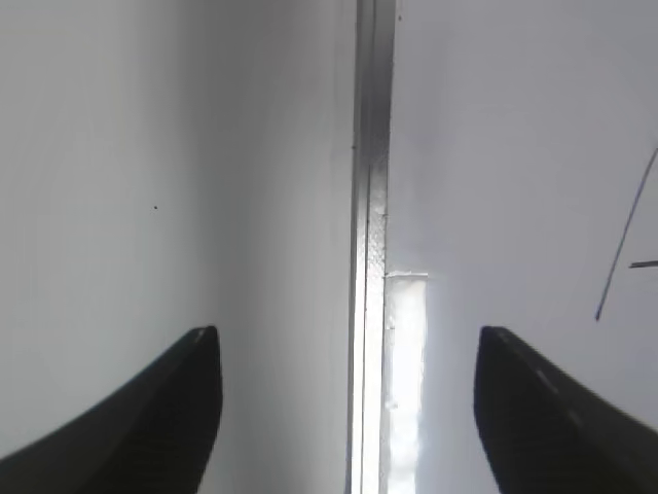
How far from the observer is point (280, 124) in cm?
26.8

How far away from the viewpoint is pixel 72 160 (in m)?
0.272

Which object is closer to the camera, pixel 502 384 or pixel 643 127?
pixel 502 384

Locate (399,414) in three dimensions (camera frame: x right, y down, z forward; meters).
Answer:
(0.040, 0.105, 0.290)

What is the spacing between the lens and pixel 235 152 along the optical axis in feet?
0.887

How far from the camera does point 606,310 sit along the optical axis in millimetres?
279

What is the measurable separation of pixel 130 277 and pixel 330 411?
13.6 centimetres

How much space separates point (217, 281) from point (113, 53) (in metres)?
0.131

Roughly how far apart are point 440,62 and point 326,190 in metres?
0.088

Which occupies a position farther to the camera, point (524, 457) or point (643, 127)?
point (643, 127)

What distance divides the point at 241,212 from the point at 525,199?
153mm

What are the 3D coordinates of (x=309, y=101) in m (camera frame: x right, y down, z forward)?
(-0.010, -0.068, 0.266)

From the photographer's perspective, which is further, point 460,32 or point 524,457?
point 460,32

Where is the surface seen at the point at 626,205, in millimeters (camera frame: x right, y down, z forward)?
(158, -13, 270)

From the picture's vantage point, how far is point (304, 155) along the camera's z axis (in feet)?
0.886

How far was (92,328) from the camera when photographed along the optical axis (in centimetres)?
28.6

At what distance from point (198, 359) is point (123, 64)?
21.0 cm

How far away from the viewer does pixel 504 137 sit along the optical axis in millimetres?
266

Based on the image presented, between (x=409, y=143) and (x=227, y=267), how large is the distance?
119 millimetres

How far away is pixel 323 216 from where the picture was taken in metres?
0.275

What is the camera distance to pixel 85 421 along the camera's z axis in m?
0.081
